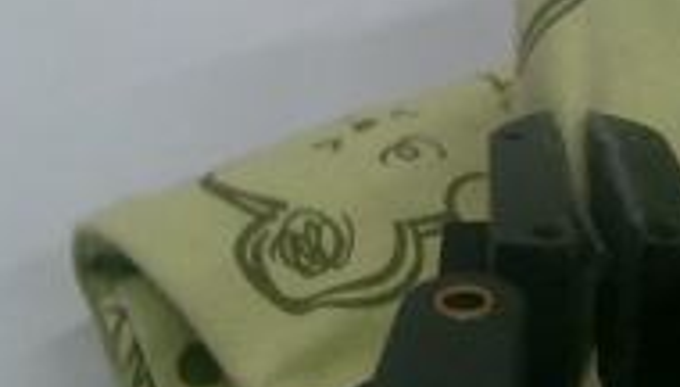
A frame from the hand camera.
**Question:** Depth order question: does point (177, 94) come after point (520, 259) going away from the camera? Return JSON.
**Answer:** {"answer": true}

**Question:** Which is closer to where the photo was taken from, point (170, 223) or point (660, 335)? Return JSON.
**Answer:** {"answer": "point (660, 335)"}

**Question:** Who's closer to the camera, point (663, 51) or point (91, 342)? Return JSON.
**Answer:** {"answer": "point (663, 51)"}

